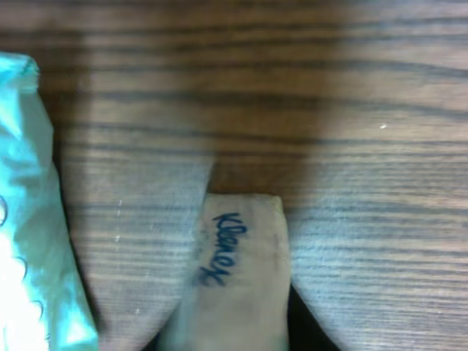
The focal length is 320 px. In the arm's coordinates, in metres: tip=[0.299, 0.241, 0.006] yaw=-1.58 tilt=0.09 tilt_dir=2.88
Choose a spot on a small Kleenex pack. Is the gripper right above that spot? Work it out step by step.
Small Kleenex pack: at (240, 263)
Going straight down, the gripper lands at: (252, 259)
Error right in the picture ≈ -0.002 m
Error up in the picture ≈ 0.025 m
Picture right, in the arm's axes = (cos(yaw), sin(yaw)) = (cos(-1.58), sin(-1.58)) = (-0.009, -1.000)
Picture up, in the arm's axes = (-sin(yaw), cos(yaw)) = (1.000, -0.009)
Move = error right × picture right + error up × picture up = -0.002 × (-0.009, -1.000) + 0.025 × (1.000, -0.009) = (0.025, 0.002) m
New position = tip + move = (0.299, 0.241) + (0.025, 0.002) = (0.324, 0.243) m
Distance to move = √(0.025² + 0.002²) = 0.025 m
Lined up (within 0.02 m)? 0.025 ≥ 0.02, so no
